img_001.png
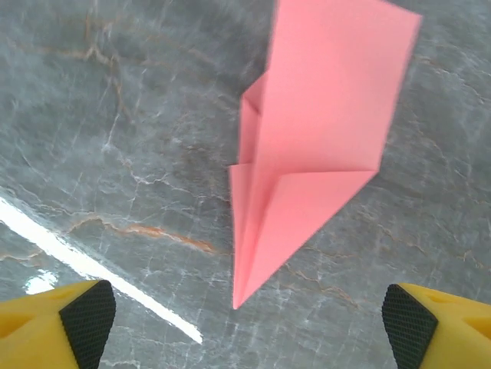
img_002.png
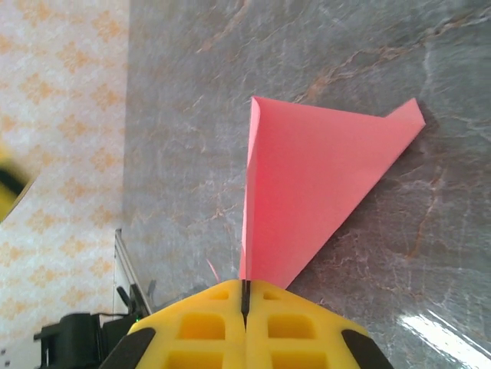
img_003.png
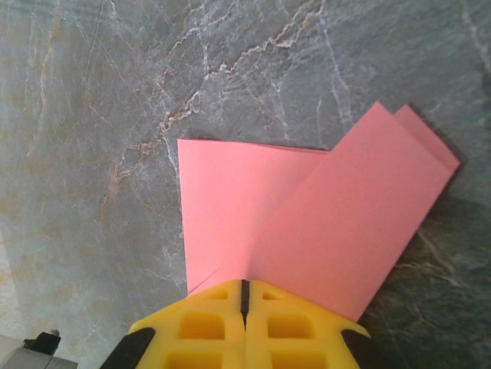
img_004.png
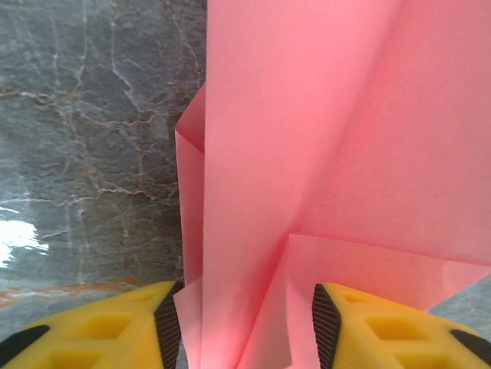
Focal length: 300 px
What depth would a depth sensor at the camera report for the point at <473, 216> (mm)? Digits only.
96

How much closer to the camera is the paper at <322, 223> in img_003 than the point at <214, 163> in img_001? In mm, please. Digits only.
113

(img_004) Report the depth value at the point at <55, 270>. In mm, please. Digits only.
86

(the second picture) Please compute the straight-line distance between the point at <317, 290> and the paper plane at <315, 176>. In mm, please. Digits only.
77

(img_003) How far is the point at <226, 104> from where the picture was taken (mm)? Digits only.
88

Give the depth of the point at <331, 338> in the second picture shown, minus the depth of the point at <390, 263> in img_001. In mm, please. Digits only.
-154

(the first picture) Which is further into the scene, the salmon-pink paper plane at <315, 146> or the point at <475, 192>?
point at <475, 192>

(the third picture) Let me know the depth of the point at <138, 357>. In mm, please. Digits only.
54

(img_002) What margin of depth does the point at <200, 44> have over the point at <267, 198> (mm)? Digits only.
164

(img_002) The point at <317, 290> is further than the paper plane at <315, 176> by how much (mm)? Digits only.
38

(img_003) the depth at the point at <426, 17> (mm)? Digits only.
51

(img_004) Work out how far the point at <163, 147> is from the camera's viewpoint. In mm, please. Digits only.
87

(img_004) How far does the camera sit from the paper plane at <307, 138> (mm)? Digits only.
80

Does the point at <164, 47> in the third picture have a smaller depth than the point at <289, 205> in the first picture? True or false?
True.

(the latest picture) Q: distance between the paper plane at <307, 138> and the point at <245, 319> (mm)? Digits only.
63

